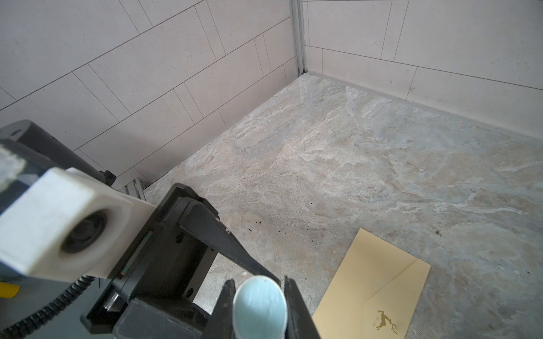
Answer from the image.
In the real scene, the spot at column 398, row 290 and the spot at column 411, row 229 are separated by 10.6 centimetres, point to point.
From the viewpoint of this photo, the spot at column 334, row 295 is 31.6 centimetres away.
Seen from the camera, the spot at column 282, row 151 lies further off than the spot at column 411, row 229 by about 19.5 centimetres.
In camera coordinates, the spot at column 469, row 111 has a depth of 44.9 centimetres.
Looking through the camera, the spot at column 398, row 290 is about 29.6 centimetres away.
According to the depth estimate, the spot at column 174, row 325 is 11.0 centimetres from the camera.
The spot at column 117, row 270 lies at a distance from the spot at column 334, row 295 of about 31.2 centimetres.
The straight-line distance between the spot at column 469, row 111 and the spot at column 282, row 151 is 44.7 centimetres.
